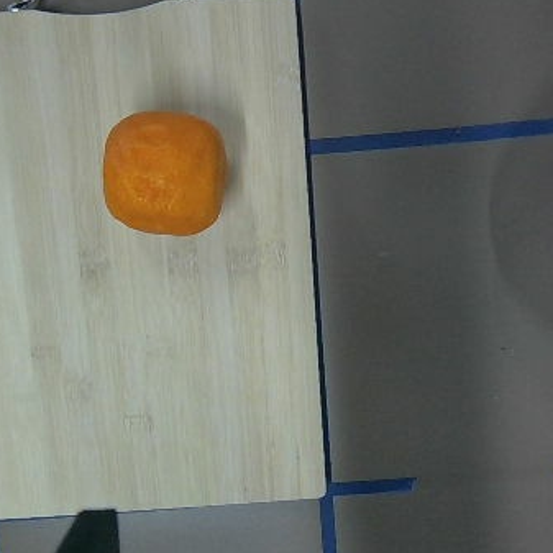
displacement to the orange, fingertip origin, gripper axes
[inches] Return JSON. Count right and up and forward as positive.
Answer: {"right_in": -3.1, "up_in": 3.2, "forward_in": 10.5}
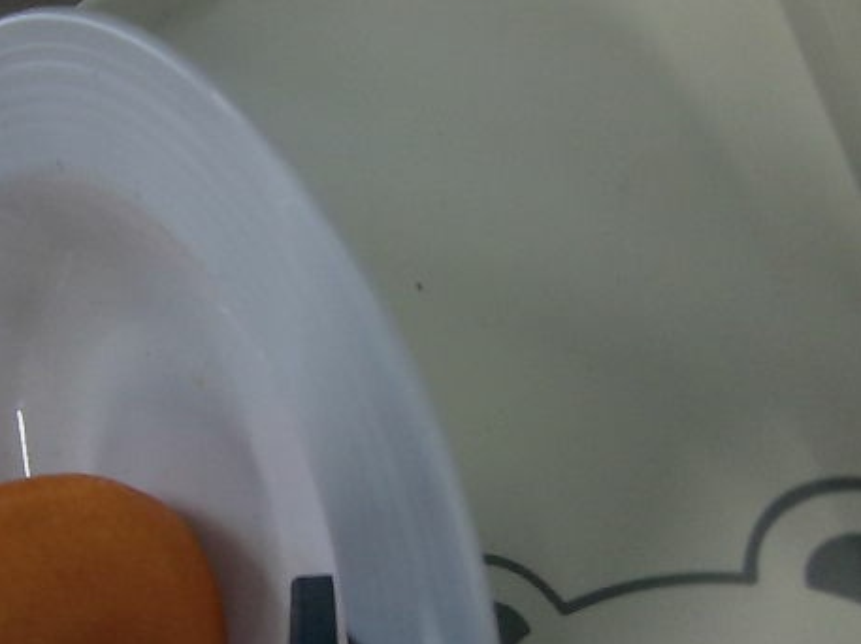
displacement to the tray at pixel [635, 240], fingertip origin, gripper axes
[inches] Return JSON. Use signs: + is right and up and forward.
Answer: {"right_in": 1.9, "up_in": 2.8, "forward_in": 0.3}
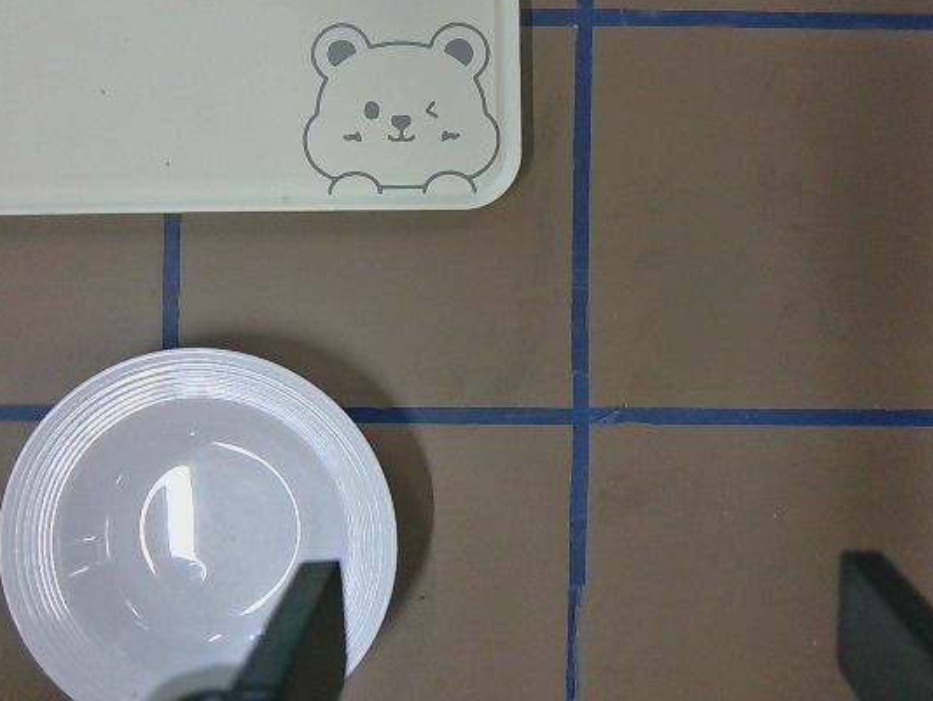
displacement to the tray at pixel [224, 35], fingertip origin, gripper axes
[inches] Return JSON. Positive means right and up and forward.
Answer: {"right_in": -7.6, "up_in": 6.6, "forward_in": 13.5}
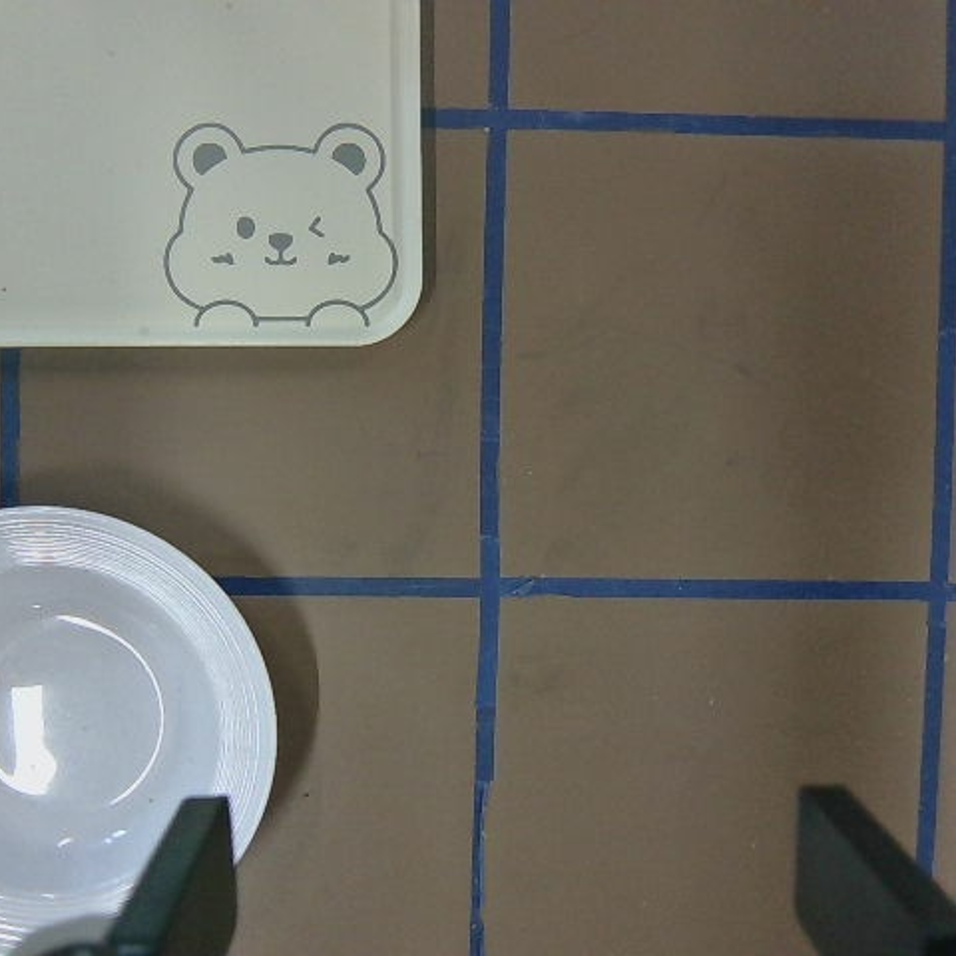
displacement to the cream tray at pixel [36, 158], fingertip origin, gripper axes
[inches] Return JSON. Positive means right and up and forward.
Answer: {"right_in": -8.5, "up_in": 7.2, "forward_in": 12.7}
